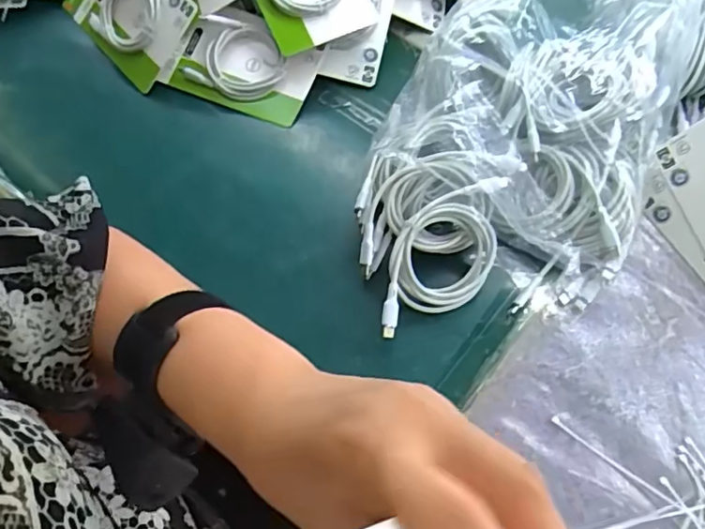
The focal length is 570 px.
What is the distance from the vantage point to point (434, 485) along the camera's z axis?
6.60 inches

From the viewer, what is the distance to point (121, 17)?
59.0 centimetres

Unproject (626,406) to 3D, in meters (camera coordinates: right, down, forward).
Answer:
(0.201, 0.104, 0.416)

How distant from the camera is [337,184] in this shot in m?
0.502

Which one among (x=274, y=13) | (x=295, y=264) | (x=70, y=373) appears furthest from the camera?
(x=274, y=13)

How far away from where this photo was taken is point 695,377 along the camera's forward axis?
0.428m

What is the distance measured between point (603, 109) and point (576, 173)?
6.1cm

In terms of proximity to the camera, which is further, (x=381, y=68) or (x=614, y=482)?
(x=381, y=68)

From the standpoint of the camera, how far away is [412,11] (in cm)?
62.3

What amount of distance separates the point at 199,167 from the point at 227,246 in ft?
0.329

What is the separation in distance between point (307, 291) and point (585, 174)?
24.4cm

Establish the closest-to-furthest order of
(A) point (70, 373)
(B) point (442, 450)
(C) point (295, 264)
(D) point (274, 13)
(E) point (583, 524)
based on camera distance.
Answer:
(B) point (442, 450)
(A) point (70, 373)
(E) point (583, 524)
(C) point (295, 264)
(D) point (274, 13)

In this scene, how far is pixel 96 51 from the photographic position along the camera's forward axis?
23.27 inches

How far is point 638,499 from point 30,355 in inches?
15.06

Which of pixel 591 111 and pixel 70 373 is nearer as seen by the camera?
pixel 70 373

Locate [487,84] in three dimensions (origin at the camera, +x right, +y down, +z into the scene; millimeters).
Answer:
(113, -151, 475)

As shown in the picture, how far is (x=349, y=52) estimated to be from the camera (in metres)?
0.575

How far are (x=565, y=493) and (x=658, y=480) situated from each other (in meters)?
0.066

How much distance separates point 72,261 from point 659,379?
41.0 cm

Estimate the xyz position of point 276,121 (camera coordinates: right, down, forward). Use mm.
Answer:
(-75, -141, 558)

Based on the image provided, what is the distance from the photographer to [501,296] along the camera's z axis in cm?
46.0

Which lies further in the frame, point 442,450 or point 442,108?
point 442,108

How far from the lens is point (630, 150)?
1.601ft
